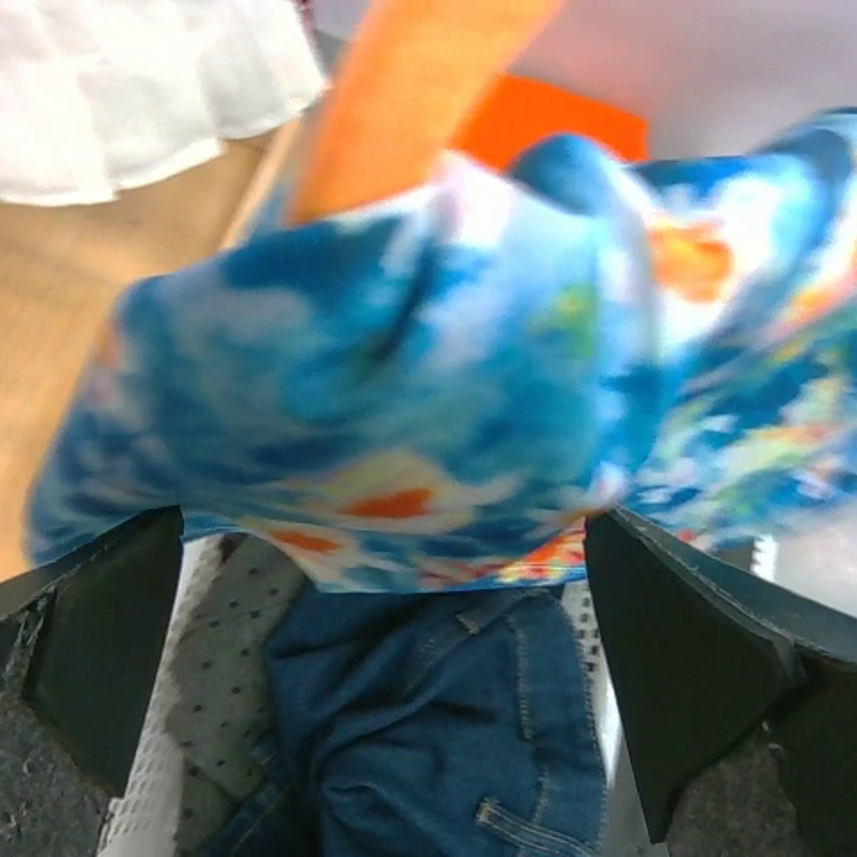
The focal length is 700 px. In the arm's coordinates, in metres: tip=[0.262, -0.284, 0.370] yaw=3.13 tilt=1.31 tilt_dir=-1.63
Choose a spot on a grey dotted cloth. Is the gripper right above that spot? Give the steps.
Grey dotted cloth: pixel (222, 713)
Going straight down, the gripper lands at: (380, 518)
Offset right in the image ≈ -0.048 m
Offset up in the image ≈ -0.028 m
Image right, in the arm's axes = (cos(yaw), sin(yaw)) = (cos(3.13), sin(3.13)) = (-1.000, 0.012)
Image up, in the arm's axes = (-sin(yaw), cos(yaw)) = (-0.012, -1.000)
Move = offset right * image right + offset up * image up = -0.048 * (-1.000, 0.012) + (-0.028) * (-0.012, -1.000) = (0.048, 0.027) m
Goal = tip + move = (0.262, -0.284) + (0.048, 0.027) = (0.310, -0.257) m
Length of the move = sqrt(0.048^2 + 0.027^2) = 0.055 m
Lined up (within 0.02 m)? 0.055 >= 0.02, so no
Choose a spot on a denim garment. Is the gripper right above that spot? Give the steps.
Denim garment: pixel (436, 736)
Going straight down, the gripper lands at: (380, 518)
Offset right in the image ≈ 0.061 m
Offset up in the image ≈ -0.040 m
Image right, in the arm's axes = (cos(yaw), sin(yaw)) = (cos(3.13), sin(3.13)) = (-1.000, 0.012)
Image up, in the arm's axes = (-sin(yaw), cos(yaw)) = (-0.012, -1.000)
Move = offset right * image right + offset up * image up = 0.061 * (-1.000, 0.012) + (-0.040) * (-0.012, -1.000) = (-0.061, 0.041) m
Goal = tip + move = (0.262, -0.284) + (-0.061, 0.041) = (0.201, -0.243) m
Length of the move = sqrt((-0.061)^2 + 0.041^2) = 0.073 m
Lined up (within 0.02 m)? 0.073 >= 0.02, so no
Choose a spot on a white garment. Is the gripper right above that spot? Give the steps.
White garment: pixel (34, 102)
Going straight down, the gripper lands at: (380, 518)
Offset right in the image ≈ -0.133 m
Offset up in the image ≈ 0.196 m
Image right, in the arm's axes = (cos(yaw), sin(yaw)) = (cos(3.13), sin(3.13)) = (-1.000, 0.012)
Image up, in the arm's axes = (-sin(yaw), cos(yaw)) = (-0.012, -1.000)
Move = offset right * image right + offset up * image up = -0.133 * (-1.000, 0.012) + 0.196 * (-0.012, -1.000) = (0.131, -0.198) m
Goal = tip + move = (0.262, -0.284) + (0.131, -0.198) = (0.393, -0.482) m
Length of the move = sqrt(0.131^2 + (-0.198)^2) = 0.237 m
Lined up (within 0.02 m)? 0.237 >= 0.02, so no
